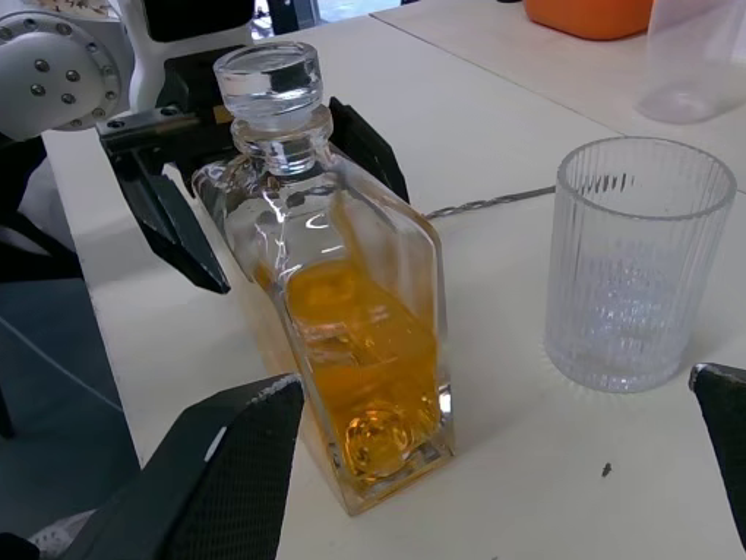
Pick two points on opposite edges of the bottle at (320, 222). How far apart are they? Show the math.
Actual size ≈ 15.8 cm
Edge pixels: (244, 48), (428, 469)
Size in the image = sqrt((428 - 244)^2 + (469 - 48)^2) = 459 px
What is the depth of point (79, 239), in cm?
37.7
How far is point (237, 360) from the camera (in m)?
0.29
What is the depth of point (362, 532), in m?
0.22
